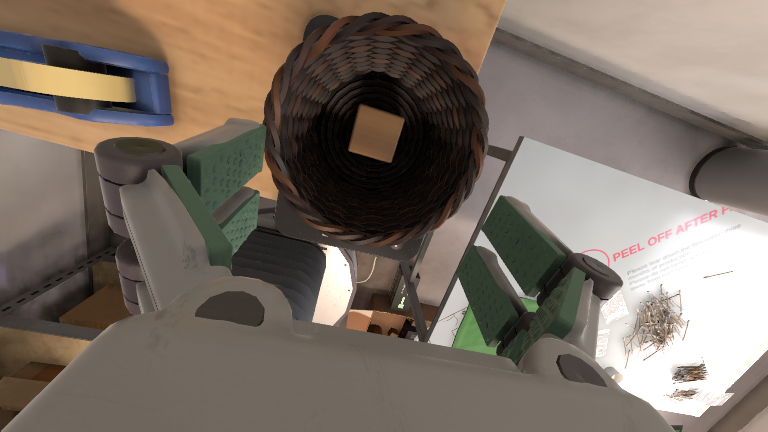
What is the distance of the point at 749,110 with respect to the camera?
2.931 feet

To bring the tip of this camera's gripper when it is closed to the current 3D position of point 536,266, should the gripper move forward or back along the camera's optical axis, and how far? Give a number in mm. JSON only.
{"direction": "back", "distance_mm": 33}

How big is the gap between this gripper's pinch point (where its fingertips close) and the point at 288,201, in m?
0.094

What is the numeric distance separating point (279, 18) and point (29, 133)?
0.272 metres

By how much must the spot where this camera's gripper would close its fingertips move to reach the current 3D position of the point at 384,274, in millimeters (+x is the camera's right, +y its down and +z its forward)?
(6, 283, 1188)

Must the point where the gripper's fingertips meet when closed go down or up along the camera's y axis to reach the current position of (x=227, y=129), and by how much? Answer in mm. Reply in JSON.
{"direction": "up", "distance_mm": 28}

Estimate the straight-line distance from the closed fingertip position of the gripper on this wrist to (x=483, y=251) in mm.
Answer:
57

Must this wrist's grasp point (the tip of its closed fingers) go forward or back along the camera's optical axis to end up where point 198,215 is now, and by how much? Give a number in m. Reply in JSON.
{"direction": "back", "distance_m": 0.077}

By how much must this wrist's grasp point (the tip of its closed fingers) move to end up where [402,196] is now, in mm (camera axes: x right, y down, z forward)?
(22, -18, 136)

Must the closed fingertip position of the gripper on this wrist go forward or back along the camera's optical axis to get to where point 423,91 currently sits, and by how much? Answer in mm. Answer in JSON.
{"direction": "forward", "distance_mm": 113}

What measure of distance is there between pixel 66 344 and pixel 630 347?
5.287 ft

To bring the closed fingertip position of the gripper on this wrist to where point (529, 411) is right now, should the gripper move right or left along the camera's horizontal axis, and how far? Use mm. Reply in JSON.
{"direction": "right", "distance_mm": 23}

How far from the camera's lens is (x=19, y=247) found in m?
0.836

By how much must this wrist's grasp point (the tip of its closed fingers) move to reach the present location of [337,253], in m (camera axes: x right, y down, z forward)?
(-0.161, 0.134, 0.840)

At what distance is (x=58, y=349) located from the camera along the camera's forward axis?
0.804 metres

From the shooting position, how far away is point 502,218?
123 mm

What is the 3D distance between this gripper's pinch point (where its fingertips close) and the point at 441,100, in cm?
14.1

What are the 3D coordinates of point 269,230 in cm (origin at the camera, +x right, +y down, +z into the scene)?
(-38.4, 4.9, 91.6)

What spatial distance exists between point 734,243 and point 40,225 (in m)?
1.955

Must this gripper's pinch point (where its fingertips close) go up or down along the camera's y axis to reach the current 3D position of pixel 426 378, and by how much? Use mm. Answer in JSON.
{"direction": "down", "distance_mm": 22}
